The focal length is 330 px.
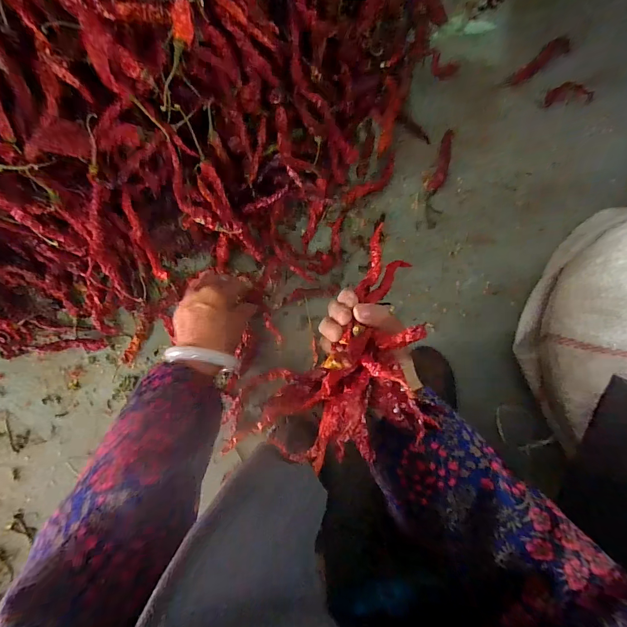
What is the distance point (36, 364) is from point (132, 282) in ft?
0.548

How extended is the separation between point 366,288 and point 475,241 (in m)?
0.241

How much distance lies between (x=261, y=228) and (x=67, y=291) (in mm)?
254

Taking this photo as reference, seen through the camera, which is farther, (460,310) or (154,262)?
(460,310)

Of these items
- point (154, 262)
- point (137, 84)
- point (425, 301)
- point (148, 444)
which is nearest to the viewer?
point (148, 444)

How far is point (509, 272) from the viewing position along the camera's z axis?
1.453ft

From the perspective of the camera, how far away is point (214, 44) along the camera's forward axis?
30.7cm

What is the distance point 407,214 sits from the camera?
1.478 feet

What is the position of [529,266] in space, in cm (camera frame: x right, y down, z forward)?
(28.9, -6.3, 44.2)

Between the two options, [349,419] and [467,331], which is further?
[467,331]

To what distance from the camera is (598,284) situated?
0.308m

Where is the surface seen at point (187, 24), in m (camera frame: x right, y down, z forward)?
(-0.102, -0.234, 0.268)

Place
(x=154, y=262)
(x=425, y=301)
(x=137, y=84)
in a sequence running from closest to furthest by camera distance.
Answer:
(x=137, y=84) < (x=154, y=262) < (x=425, y=301)

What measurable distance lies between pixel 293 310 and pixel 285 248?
0.268 feet

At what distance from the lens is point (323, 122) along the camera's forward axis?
39.3 centimetres

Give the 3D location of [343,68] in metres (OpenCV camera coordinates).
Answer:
(0.037, -0.307, 0.415)

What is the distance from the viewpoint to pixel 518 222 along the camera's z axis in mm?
458

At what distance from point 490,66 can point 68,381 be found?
0.728 metres

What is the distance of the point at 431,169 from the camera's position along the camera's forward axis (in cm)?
45.1

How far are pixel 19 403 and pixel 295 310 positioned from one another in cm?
37.0

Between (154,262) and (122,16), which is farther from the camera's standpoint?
(154,262)

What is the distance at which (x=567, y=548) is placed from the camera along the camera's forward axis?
0.225 m

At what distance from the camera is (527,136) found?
1.542ft
